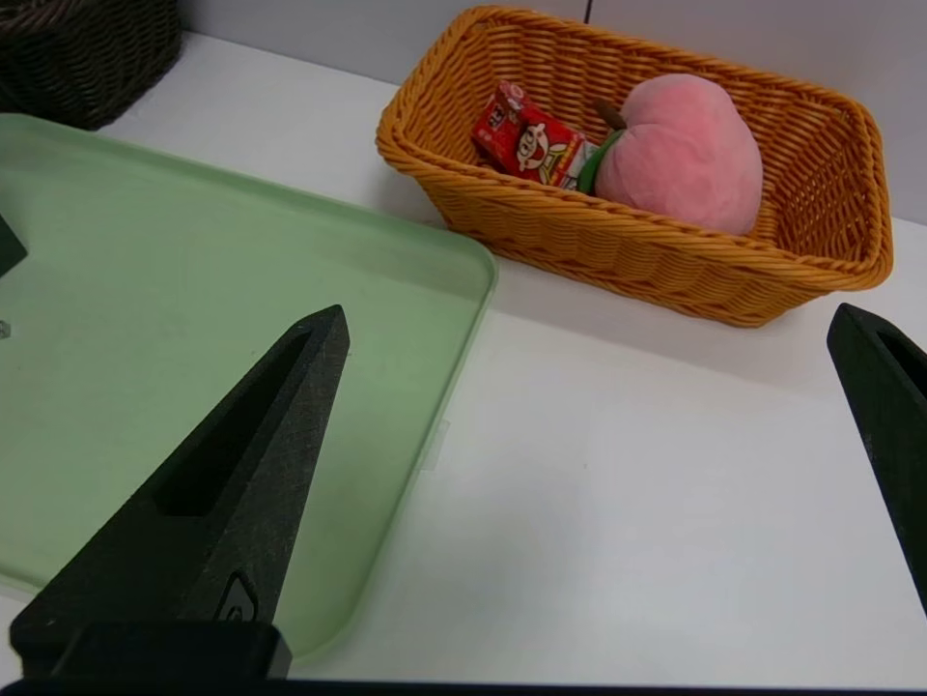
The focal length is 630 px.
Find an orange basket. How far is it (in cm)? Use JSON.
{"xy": [717, 276], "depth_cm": 35.4}
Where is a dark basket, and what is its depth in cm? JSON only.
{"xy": [52, 59], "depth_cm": 38.5}
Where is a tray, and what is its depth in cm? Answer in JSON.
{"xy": [190, 254], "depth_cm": 38.5}
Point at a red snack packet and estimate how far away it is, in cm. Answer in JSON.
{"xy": [542, 151], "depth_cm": 40.4}
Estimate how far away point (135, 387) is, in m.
0.33
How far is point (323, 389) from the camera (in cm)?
10.4
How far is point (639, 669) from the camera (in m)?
0.28
